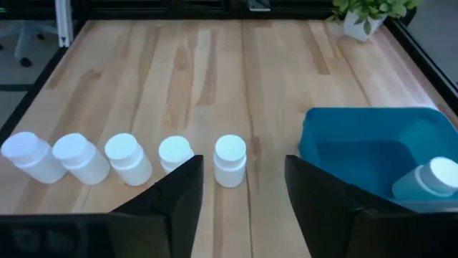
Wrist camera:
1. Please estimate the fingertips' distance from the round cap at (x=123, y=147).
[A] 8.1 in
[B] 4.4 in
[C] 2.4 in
A
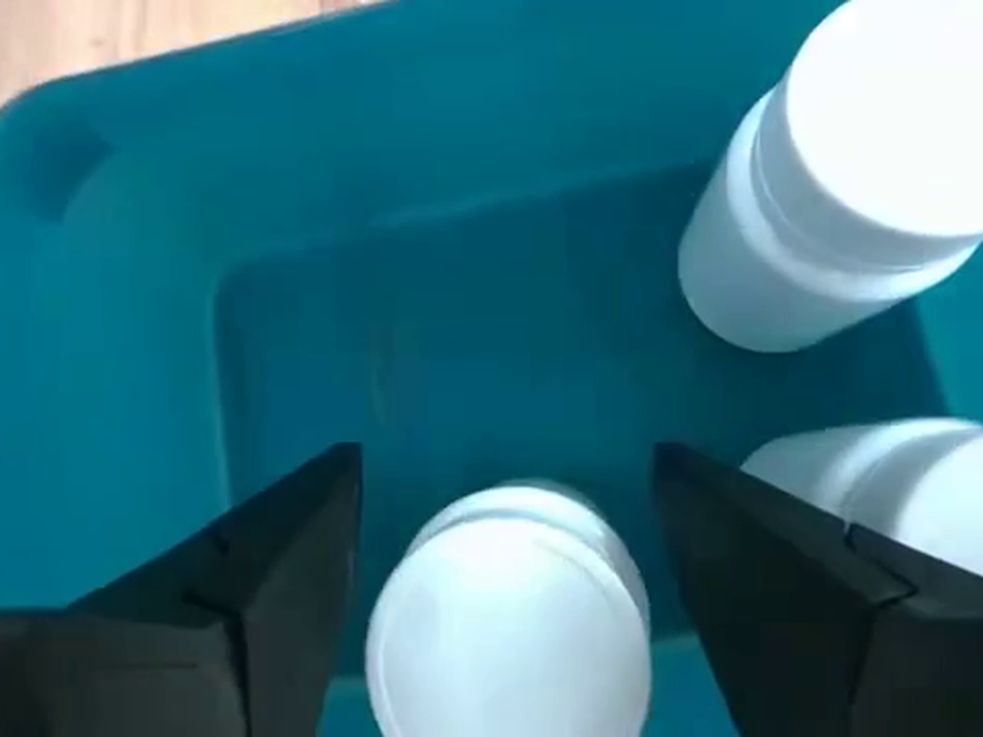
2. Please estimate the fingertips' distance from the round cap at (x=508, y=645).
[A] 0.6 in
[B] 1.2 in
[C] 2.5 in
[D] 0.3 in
B
